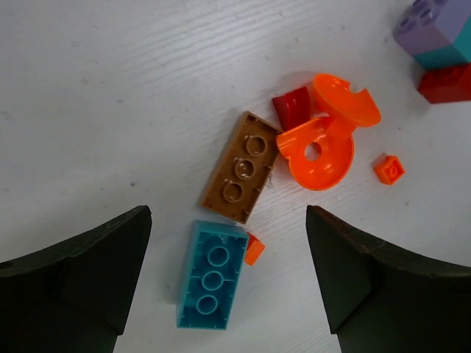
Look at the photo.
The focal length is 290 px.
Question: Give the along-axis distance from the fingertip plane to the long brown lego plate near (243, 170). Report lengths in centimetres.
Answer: About 4 cm.

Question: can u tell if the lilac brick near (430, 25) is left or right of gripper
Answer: Hmm, right.

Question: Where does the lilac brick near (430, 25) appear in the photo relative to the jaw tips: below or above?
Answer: In the photo, the lilac brick near (430, 25) is above the jaw tips.

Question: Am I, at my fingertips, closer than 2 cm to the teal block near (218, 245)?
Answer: No.

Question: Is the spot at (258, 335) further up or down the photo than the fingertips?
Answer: In the photo, the spot at (258, 335) appears further down.

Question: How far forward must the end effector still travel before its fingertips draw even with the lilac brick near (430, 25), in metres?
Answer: That'd be 0.10 m.

